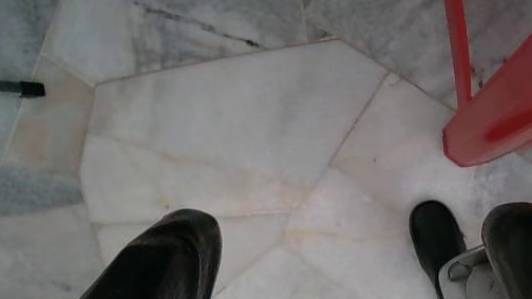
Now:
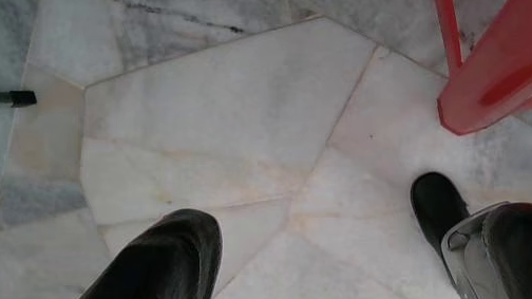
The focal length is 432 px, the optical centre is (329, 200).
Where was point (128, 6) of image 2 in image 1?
[147, 11]
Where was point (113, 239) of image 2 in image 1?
[107, 238]
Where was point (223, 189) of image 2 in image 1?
[222, 199]
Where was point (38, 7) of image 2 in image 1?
[58, 3]
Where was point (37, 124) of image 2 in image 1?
[43, 116]
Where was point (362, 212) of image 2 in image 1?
[359, 234]
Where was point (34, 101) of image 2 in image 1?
[42, 94]
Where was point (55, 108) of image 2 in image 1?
[63, 102]
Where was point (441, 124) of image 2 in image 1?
[445, 154]
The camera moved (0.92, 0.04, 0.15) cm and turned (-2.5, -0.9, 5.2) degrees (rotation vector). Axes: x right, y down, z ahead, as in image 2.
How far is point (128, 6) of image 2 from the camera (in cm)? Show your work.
In image 1: (147, 11)
Lens distortion: small
With the camera's turn undone = (147, 11) rotated by (2.5, 0.9, -5.2) degrees = (134, 7)
Disparity in x = 134 − 128 = 6 px, too small to triangulate
Depth by eye ≈ 67.2 cm
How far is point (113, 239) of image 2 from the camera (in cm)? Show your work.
In image 1: (107, 238)
Lens distortion: small
With the camera's turn undone = (107, 238) rotated by (2.5, 0.9, -5.2) degrees = (120, 238)
Disparity in x = 120 − 113 = 7 px, too small to triangulate
Depth by eye ≈ 72.1 cm
